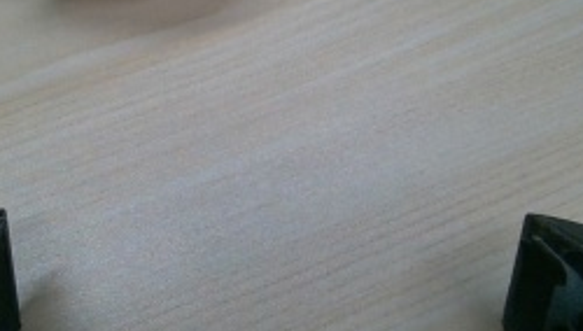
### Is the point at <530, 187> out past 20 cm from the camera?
nope

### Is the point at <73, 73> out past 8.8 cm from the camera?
yep

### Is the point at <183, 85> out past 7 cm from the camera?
yep

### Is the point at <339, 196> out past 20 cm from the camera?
nope

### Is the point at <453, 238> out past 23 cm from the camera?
nope

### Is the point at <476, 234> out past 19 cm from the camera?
nope

